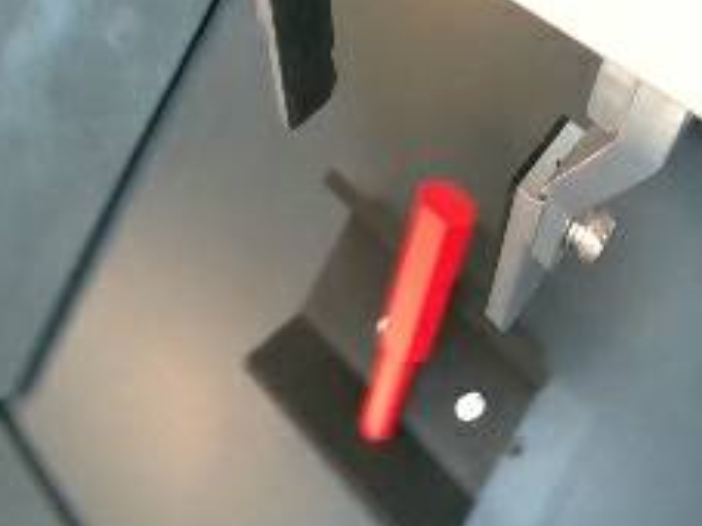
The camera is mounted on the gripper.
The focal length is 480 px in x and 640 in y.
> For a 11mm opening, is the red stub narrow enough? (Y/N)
N.
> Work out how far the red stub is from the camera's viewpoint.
171mm.
